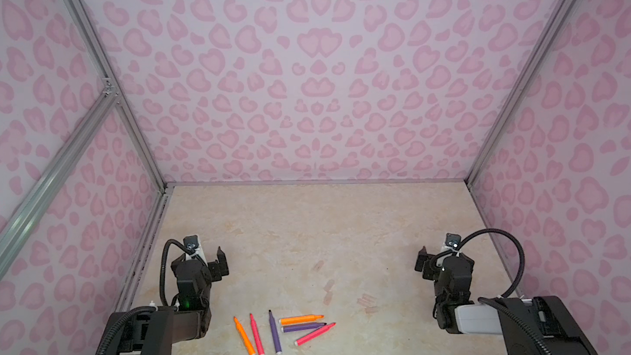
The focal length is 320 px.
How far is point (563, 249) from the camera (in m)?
0.849
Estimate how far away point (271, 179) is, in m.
1.261
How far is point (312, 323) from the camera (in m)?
0.888
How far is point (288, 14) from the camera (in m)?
0.836
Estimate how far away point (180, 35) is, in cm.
86.5
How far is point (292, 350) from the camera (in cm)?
84.6
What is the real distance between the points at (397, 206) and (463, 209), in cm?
23.3
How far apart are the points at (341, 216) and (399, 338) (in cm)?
43.4
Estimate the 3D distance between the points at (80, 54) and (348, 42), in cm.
70.3
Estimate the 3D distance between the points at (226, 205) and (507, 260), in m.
0.969
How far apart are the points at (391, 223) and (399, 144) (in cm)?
28.2
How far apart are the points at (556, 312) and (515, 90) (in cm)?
74.5
